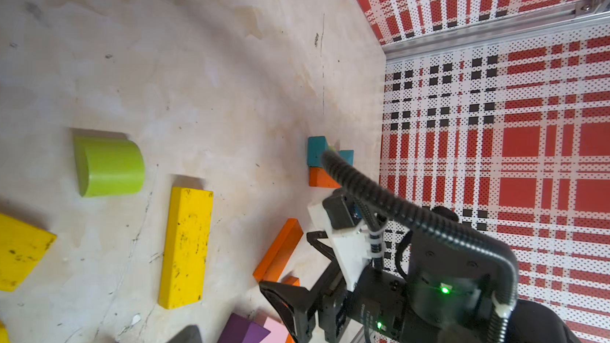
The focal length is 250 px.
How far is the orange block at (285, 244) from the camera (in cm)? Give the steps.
Real size: about 7.8 cm
Edges: (263, 279), (299, 224)
Size in pixels = sqrt((299 - 263)^2 + (279 - 224)^2) = 66 px
Depth = focal length * real size / size in pixels = 250 * 7.8 / 66 = 29.5 cm
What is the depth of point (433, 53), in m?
0.677
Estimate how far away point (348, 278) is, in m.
0.242
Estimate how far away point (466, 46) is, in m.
0.639
